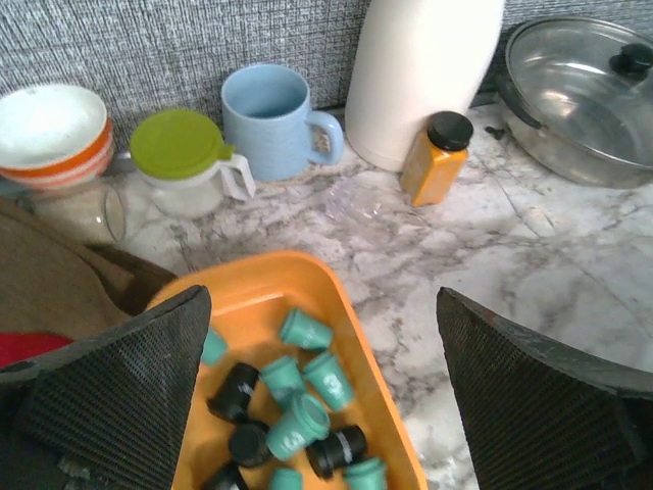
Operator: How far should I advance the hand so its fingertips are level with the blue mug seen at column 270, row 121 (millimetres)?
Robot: 257
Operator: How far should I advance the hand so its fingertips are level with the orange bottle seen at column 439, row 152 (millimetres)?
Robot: 241
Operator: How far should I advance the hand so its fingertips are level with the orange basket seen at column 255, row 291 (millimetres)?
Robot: 127
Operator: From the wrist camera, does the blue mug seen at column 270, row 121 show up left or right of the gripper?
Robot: left
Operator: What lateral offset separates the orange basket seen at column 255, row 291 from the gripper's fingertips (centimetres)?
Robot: left 6.0
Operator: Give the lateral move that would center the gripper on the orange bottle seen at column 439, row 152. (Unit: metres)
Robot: right 0.118
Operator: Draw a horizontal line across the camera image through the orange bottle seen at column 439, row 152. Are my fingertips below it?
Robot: yes
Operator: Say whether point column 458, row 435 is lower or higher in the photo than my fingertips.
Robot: lower
